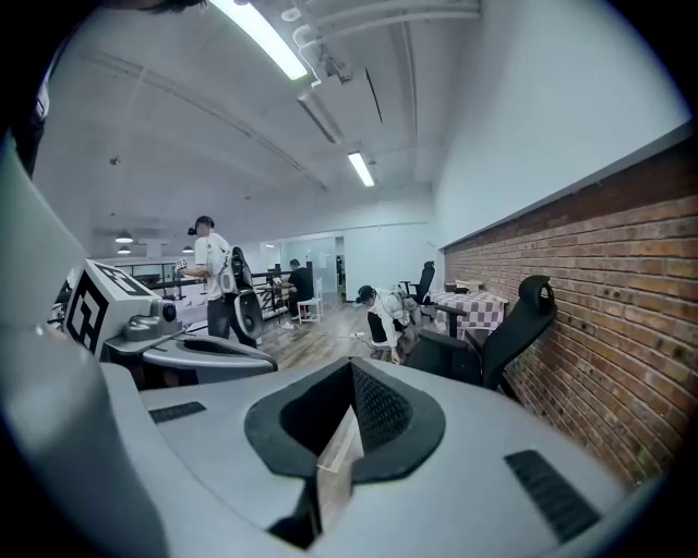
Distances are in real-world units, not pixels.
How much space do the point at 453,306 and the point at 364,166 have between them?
8.835 feet

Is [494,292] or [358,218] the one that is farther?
[358,218]

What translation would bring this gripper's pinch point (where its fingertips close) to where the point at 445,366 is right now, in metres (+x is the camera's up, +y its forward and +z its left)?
(-0.391, 0.580, -0.470)

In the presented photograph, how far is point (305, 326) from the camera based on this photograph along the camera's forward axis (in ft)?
9.629

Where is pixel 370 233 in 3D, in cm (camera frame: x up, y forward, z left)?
(113.4, 422.8, -49.5)

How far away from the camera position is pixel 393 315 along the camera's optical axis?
1.915m

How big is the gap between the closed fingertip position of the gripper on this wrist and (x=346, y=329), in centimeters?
277.6

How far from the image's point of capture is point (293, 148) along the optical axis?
2.565 metres

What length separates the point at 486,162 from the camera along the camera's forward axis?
1.023 metres

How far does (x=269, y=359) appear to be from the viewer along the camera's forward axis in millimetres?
122

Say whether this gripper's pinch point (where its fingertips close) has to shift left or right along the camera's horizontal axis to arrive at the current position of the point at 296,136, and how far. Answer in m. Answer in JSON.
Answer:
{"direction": "left", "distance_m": 0.953}

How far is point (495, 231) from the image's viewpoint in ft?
4.253

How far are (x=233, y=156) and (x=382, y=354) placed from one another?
4218 millimetres

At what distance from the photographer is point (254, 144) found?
2.172 m

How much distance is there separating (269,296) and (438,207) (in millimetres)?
4254

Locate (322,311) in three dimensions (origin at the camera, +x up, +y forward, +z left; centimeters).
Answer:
(-81.2, 378.7, 68.7)

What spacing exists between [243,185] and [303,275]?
2.965 metres

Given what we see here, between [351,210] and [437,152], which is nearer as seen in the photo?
[437,152]

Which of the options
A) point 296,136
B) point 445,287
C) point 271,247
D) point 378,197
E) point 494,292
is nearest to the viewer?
point 494,292

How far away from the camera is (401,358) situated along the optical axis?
5.757 ft

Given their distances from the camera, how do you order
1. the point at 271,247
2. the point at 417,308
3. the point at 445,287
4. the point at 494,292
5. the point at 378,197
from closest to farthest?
the point at 494,292 < the point at 445,287 < the point at 417,308 < the point at 378,197 < the point at 271,247

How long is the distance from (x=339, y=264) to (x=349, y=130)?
11.547ft

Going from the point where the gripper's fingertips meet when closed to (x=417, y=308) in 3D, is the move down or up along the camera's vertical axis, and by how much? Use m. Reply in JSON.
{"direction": "down", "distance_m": 0.366}

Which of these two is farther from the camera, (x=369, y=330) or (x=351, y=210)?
(x=351, y=210)

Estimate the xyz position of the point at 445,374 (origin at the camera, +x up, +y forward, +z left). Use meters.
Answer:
(-0.488, 0.684, -0.469)

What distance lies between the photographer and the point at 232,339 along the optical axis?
2045 mm

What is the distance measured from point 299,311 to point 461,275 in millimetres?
3030
